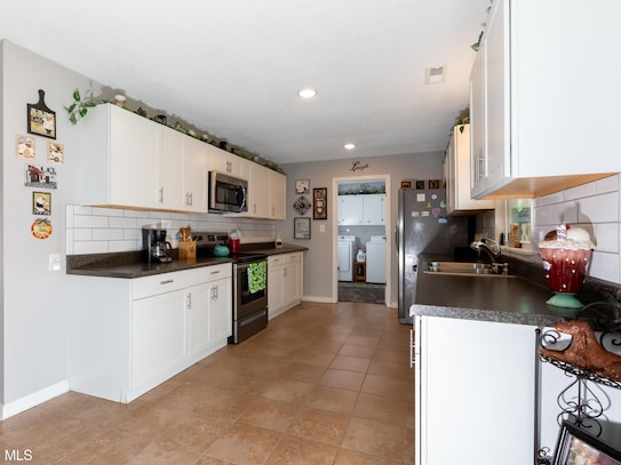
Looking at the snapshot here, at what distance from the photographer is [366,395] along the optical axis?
2.38m

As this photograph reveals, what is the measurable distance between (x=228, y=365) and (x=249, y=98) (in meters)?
2.33

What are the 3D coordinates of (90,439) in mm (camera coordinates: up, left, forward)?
(-1147, 1220, 1793)

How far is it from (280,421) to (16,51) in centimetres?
282

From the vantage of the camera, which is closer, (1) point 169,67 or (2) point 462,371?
(2) point 462,371

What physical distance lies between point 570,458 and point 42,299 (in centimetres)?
281

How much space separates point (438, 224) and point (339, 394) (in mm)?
2509

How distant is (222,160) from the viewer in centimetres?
373

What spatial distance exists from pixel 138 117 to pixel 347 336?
2.92 meters

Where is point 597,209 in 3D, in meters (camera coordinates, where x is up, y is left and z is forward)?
(0.08, -1.05, 1.29)

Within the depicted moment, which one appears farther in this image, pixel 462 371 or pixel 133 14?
pixel 133 14

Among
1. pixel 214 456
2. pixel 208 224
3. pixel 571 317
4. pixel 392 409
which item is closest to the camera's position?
pixel 571 317

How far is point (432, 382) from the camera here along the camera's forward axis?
1.27 m

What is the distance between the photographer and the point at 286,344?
134 inches

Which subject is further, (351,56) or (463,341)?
(351,56)

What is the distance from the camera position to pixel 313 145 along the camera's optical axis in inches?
178

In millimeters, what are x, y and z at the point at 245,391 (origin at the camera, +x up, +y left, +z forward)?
(-1150, 477, 2399)

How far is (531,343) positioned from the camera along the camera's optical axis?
1216 millimetres

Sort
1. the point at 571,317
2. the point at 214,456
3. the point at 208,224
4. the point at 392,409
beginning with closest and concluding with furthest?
the point at 571,317, the point at 214,456, the point at 392,409, the point at 208,224

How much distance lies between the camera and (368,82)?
8.71 ft

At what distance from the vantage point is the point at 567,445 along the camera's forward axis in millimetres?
1031

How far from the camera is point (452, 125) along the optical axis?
12.2 ft

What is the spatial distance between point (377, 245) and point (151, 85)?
19.1 feet
